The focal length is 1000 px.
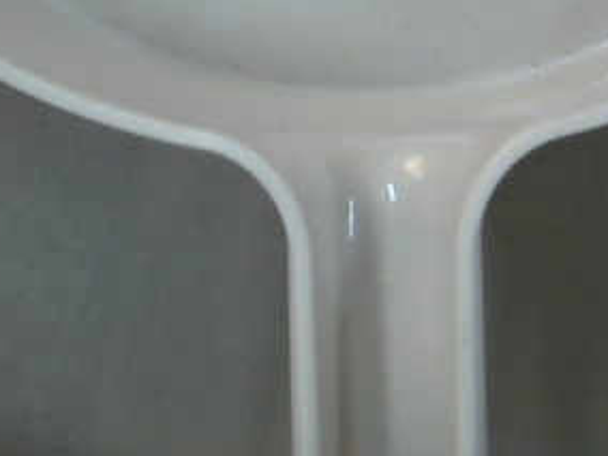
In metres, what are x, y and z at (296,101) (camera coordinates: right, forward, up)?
(-0.002, 0.209, 0.027)

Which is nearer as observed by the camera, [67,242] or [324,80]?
[324,80]

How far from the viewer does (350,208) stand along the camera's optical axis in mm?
165

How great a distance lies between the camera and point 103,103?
17.4 centimetres

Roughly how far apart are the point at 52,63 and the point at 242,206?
0.071m

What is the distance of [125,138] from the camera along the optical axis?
0.247m

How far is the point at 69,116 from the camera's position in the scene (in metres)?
0.249

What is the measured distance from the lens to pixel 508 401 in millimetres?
240

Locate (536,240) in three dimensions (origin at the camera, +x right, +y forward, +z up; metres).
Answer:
(0.056, 0.238, -0.003)

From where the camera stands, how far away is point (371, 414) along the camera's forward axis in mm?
158

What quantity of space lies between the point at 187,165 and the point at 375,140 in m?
0.090

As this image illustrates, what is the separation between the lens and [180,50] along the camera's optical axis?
0.224m

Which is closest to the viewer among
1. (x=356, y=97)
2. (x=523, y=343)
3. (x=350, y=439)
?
(x=350, y=439)

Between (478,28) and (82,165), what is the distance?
0.102 m

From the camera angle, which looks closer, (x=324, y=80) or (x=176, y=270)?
(x=324, y=80)

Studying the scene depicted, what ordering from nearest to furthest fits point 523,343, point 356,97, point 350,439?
point 350,439 → point 356,97 → point 523,343

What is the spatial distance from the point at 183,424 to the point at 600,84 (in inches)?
5.17

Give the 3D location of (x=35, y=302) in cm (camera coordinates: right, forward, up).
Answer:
(-6.7, 25.0, -1.9)

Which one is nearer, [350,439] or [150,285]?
[350,439]

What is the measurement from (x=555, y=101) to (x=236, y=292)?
3.94 inches

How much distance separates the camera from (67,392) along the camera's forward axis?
0.819ft

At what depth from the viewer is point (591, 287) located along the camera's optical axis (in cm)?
23.7

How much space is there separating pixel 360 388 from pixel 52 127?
0.125m
